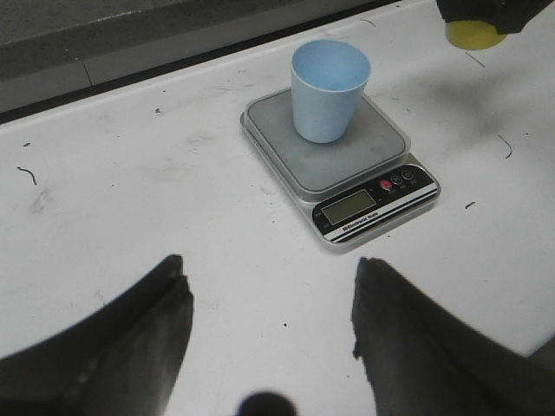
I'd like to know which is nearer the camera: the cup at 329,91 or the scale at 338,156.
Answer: Closer: the cup
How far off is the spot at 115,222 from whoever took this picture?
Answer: Roughly 423mm from the viewpoint.
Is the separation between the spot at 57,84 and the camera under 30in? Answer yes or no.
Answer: Yes
